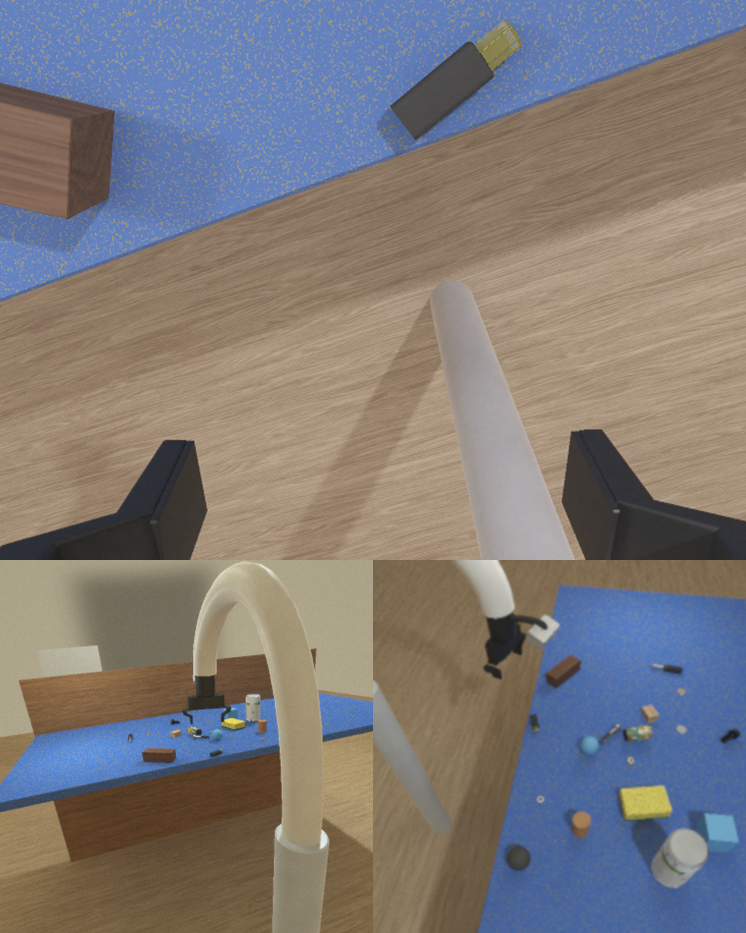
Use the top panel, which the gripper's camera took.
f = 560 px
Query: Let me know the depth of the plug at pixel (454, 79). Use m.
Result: 0.217 metres.
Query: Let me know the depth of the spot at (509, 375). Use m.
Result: 1.232 metres.
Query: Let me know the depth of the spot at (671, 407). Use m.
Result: 1.257 metres.
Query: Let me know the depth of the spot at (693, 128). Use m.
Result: 1.031 metres.
